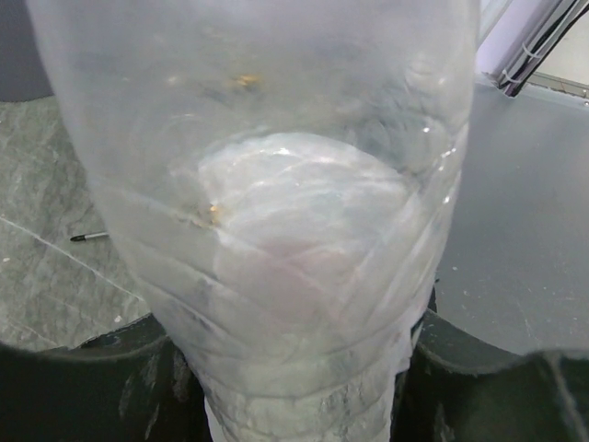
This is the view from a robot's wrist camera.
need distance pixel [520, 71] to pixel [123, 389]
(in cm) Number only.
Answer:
80.3
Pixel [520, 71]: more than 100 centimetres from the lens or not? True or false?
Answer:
false
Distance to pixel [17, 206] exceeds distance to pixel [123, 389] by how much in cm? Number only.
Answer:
38.8
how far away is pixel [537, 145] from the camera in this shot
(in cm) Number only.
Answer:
64.4
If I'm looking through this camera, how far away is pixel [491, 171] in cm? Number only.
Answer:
59.1
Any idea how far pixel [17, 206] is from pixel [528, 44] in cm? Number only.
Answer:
77.2
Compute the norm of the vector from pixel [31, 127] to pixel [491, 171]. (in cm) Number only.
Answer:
63.2
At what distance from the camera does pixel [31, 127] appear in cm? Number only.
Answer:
50.6
